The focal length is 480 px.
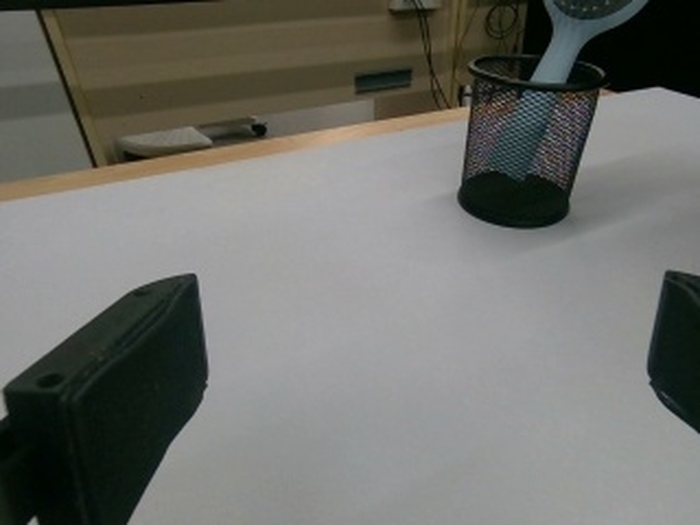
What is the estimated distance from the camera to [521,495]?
170mm

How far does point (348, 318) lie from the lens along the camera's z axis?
255 mm

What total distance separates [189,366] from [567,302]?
0.23 meters

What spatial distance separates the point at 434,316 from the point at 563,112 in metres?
0.15

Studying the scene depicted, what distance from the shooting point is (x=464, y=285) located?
0.902 ft

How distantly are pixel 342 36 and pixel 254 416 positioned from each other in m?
1.43

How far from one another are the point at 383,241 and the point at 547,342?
126 millimetres

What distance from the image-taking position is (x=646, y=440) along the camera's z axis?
186 millimetres

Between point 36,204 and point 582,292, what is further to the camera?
point 36,204

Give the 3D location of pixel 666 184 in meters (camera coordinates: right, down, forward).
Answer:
(0.261, -0.064, 0.376)

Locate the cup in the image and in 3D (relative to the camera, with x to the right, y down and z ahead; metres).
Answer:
(482, 197), at (0.094, -0.046, 0.331)

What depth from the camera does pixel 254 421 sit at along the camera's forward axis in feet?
0.67

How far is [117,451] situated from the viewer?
6.5 cm

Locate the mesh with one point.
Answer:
(532, 114)

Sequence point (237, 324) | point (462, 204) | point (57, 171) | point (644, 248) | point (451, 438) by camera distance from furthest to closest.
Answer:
point (57, 171), point (462, 204), point (644, 248), point (237, 324), point (451, 438)

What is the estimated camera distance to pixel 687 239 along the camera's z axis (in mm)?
306

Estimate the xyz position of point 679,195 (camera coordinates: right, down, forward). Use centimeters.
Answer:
(26.0, -5.3, 35.9)

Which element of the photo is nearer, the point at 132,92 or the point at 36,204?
the point at 36,204

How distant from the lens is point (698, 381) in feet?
0.24
